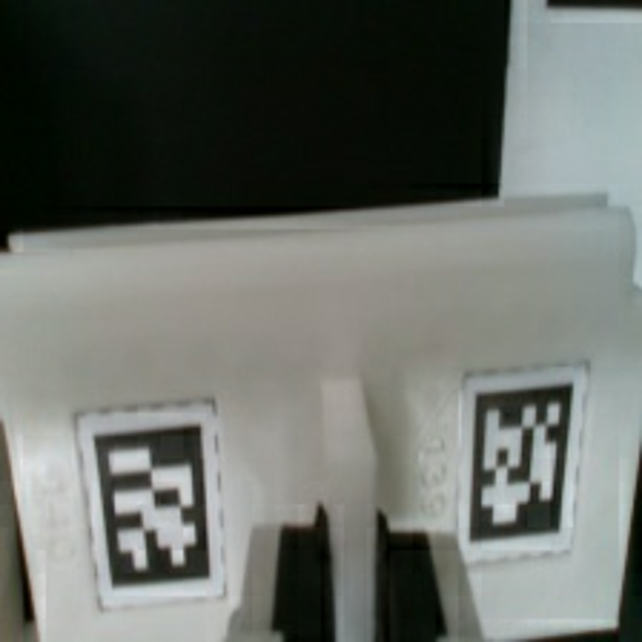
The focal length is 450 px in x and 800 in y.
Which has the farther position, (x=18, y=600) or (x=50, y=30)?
(x=18, y=600)

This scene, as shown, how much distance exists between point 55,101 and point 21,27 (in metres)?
0.01

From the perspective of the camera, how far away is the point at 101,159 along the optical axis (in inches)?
5.00

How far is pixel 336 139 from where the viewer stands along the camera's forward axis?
0.13 meters

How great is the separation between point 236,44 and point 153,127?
27 mm

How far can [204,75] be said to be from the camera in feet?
0.42

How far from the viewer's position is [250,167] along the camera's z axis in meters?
0.13

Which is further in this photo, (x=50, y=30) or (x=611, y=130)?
(x=611, y=130)

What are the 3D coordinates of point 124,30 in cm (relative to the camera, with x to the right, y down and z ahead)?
(-5.4, -4.3, 12.3)

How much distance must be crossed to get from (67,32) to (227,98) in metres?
0.04

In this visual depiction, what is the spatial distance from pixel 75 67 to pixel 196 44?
32 millimetres

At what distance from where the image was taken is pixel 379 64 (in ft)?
0.43

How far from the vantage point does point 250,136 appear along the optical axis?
0.428 ft

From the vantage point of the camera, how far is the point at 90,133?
0.13 metres

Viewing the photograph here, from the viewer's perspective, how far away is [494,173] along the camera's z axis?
0.457 ft

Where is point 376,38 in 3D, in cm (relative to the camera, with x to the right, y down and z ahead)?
(1.5, -4.5, 13.0)

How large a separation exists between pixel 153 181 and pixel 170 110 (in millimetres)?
13

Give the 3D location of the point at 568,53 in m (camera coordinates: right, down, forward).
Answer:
(0.073, -0.044, 0.136)

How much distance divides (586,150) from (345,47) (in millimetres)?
77

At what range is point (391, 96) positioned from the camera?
0.13 metres
